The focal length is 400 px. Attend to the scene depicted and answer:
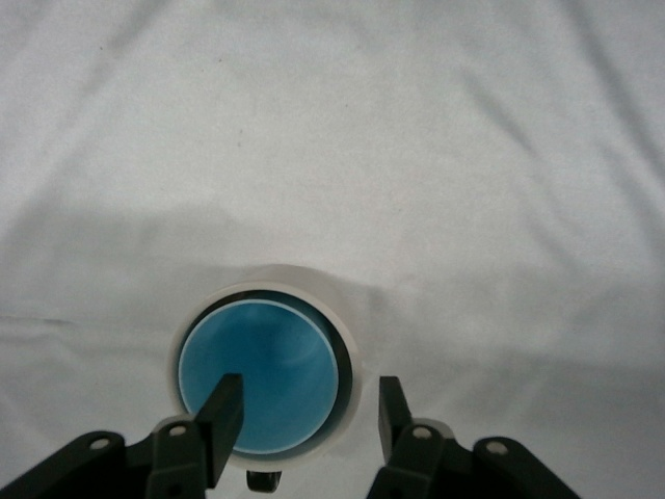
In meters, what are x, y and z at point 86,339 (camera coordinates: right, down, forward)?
(-0.175, 0.060, 0.280)

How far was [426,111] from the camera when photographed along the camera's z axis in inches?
10.12

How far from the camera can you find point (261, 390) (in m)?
0.19

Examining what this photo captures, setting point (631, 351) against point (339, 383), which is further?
point (631, 351)

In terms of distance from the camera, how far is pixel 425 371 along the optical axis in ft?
0.90

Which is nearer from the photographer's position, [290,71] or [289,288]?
[289,288]

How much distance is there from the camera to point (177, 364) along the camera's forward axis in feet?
0.62

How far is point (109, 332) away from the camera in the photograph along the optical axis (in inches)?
10.99

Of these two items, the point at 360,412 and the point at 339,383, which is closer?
the point at 339,383

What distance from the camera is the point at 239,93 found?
259 millimetres

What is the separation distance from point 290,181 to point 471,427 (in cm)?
20.9

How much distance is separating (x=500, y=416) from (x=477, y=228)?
0.13 m

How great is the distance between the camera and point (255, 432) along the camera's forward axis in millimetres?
191

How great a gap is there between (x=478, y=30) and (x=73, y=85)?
264 millimetres

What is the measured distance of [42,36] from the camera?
10.19 inches

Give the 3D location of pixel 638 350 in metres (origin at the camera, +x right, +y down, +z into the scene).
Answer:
(0.204, 0.065, 0.269)

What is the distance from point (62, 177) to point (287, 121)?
6.15 inches
